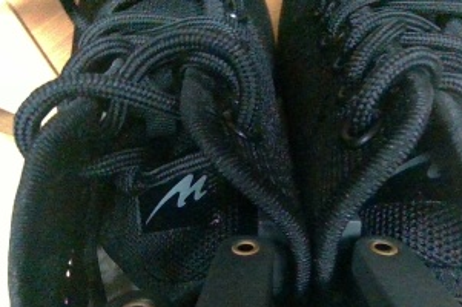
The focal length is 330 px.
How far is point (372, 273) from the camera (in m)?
0.07
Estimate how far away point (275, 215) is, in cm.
7.9
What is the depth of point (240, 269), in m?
0.07
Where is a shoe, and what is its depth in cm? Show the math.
Location: (157, 174)
Edge pixels: (20, 183), (292, 183)
Size in pixels = 292 - 20 = 272 px
Real size: about 6.6 cm
Distance from the camera = focal length * real size / size in pixels = 330 * 6.6 / 272 = 8.0 cm
